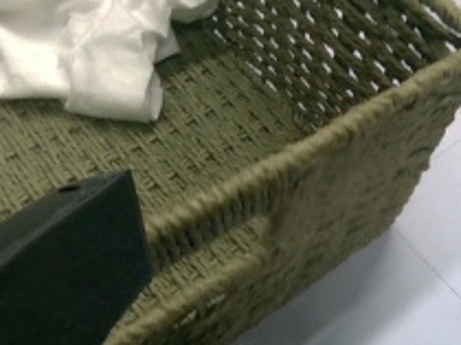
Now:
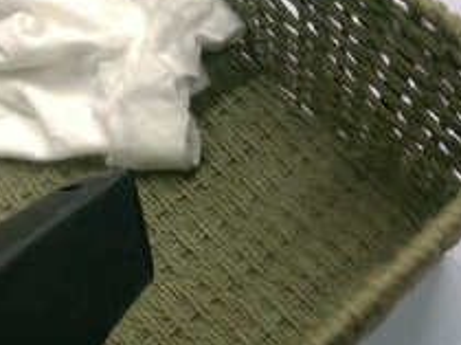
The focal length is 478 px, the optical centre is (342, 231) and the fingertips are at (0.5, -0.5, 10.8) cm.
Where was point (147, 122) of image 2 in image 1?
[110, 69]
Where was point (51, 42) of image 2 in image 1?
out of view
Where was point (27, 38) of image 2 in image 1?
out of view
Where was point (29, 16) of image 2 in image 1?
out of view
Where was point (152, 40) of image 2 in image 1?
out of view
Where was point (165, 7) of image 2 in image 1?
out of view
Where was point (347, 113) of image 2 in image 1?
[306, 80]
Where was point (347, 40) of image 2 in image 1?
out of view
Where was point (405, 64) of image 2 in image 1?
[355, 13]
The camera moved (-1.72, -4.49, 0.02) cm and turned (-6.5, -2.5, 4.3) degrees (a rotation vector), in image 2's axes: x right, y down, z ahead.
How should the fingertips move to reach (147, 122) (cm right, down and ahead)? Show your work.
Match in image 1: (110, 69)
Lens distortion: small
With the camera's turn undone = (110, 69) rotated by (6.5, 2.5, -4.3) degrees = (112, 28)
Disparity in y = 28 − 122 = -94 px
Pixels from centre = 28 − 231 = -203 px
Depth = (focal length × move down − pixels from centre × move ahead) ÷ disparity = (478 × (-4.49) − (-203) × 0.02) ÷ (-94) = (-2146.22 − (-4.06)) ÷ (-94) = -2142.16 ÷ (-94) = 22.8 cm
Right of the camera = (x − centre x) × depth ÷ focal length = (147 − 342) × 22.8 ÷ 478 = -9.3 cm
Down from the camera = (y − centre y) × depth ÷ focal length = (122 − 231) × 22.8 ÷ 478 = -5.2 cm
Offset = (right, down, depth) − fingertips = (-9.3, -5.2, 22.8) − (0.5, -0.5, 10.8) = (-9.8, -4.7, 12.0) cm
If I closed now, would that point be between the fingertips? no
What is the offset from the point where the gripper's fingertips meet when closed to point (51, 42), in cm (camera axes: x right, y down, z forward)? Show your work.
Match in image 1: out of view, so can't triangulate
Depth ≈ 22.7 cm
Right of the camera ≈ -14.0 cm
Down from the camera ≈ -9.0 cm
Offset = (right, down, depth) − fingertips = (-14.0, -9.0, 22.7) − (0.5, -0.5, 10.8) = (-14.5, -8.5, 11.9) cm
If I closed now, would that point be between the fingertips? no
